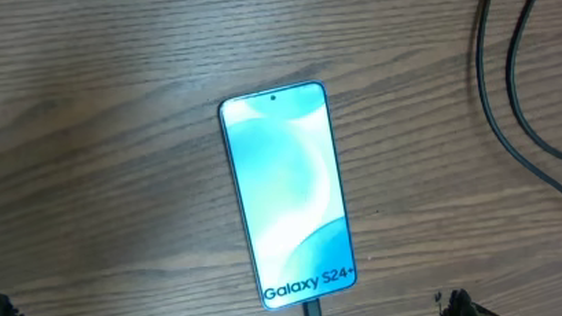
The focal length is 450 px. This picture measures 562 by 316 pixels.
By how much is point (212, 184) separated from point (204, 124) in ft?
0.140

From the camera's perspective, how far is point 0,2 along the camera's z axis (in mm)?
256

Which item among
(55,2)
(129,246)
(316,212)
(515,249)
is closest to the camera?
(55,2)

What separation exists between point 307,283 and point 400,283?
0.273 ft

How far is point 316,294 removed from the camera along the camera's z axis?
1.103ft

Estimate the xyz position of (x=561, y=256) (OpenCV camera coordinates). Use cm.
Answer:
(23.9, 8.5, 40.6)

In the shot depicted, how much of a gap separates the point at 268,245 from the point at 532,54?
252 millimetres

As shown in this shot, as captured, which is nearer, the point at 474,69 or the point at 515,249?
the point at 474,69

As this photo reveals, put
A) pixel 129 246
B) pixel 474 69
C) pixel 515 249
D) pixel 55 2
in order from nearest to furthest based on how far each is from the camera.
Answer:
pixel 55 2
pixel 129 246
pixel 474 69
pixel 515 249

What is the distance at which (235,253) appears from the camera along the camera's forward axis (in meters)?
0.323

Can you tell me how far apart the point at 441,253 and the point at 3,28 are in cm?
35.6

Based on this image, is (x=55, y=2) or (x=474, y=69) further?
(x=474, y=69)

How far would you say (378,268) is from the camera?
35.8cm

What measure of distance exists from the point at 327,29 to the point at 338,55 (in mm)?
20

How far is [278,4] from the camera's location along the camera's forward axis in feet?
0.999

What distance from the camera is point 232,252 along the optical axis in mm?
322

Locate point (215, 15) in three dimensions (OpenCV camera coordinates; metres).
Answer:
(-0.044, -0.094, 0.294)

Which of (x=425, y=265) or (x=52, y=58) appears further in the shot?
(x=425, y=265)

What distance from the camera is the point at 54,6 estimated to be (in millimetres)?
265

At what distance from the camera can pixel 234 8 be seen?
0.974 ft

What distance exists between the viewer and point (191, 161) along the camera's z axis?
30.4 centimetres

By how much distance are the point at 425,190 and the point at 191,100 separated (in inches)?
7.58

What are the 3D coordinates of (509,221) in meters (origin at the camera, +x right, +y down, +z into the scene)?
(0.186, 0.053, 0.386)
